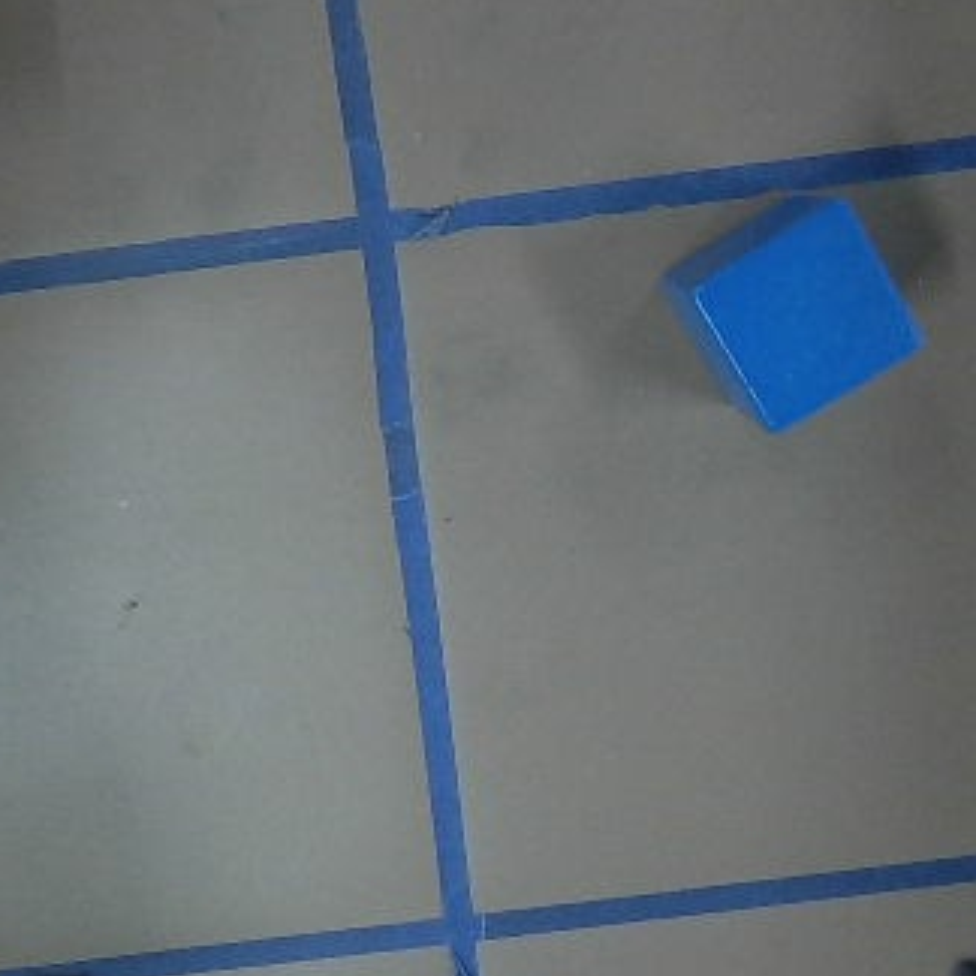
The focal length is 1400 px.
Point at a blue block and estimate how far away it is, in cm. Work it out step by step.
Location: (790, 305)
Opposite edges: (709, 360), (877, 260)
Size in pixels = sqrt((877 - 709)^2 + (360 - 260)^2) = 196 px
Physical size ≈ 5.3 cm
Depth = focal length * physical size / size in pixels = 1400 * 5.3 / 196 = 37.9 cm
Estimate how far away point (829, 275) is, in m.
0.39
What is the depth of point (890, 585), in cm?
45.8
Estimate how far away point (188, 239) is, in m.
0.43
